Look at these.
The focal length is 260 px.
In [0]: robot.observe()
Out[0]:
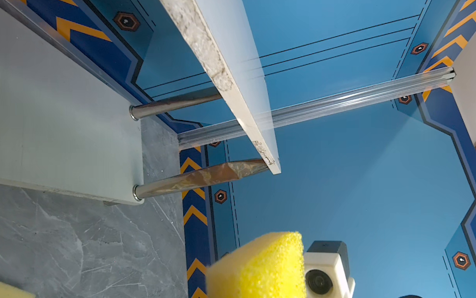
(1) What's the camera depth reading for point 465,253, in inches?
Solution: about 24.9 inches
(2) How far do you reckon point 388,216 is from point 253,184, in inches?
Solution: about 17.1 inches
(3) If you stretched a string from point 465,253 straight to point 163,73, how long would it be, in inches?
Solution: about 36.9 inches
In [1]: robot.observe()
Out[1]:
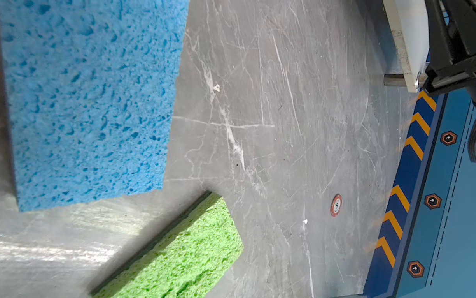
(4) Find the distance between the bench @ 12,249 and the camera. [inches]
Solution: about 6.5 inches
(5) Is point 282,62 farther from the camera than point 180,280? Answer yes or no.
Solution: yes
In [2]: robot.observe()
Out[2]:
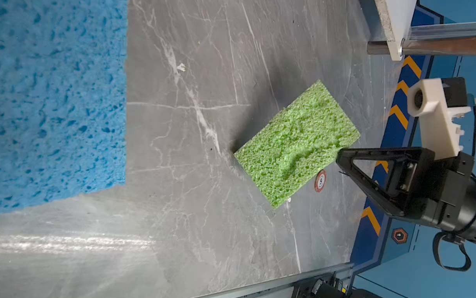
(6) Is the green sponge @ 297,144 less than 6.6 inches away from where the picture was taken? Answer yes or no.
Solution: no
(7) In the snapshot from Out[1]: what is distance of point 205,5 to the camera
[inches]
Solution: about 9.0 inches
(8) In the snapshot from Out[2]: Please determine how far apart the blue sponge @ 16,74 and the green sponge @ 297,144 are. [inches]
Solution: about 8.3 inches
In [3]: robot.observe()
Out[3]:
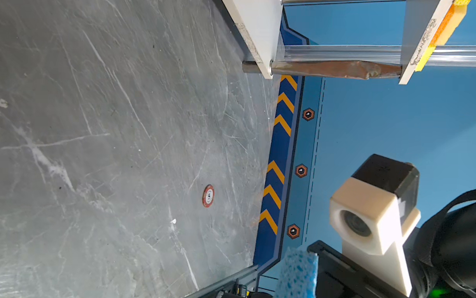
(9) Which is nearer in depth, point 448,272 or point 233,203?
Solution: point 448,272
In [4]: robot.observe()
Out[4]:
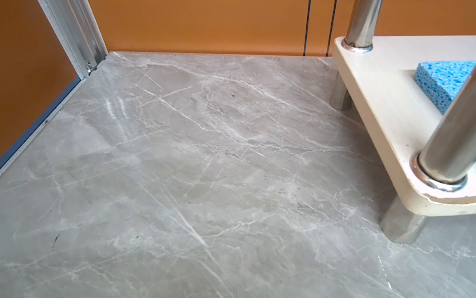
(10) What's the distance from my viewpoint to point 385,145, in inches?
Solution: about 6.3 inches
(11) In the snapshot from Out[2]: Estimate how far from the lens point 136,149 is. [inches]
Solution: about 8.4 inches
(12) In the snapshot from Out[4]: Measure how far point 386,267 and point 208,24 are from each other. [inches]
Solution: about 15.3 inches
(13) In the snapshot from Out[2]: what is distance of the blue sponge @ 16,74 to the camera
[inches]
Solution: about 5.1 inches
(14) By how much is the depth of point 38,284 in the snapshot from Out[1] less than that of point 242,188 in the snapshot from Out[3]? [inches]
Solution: 19.7 inches
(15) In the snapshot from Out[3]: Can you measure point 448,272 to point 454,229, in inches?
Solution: about 1.2 inches
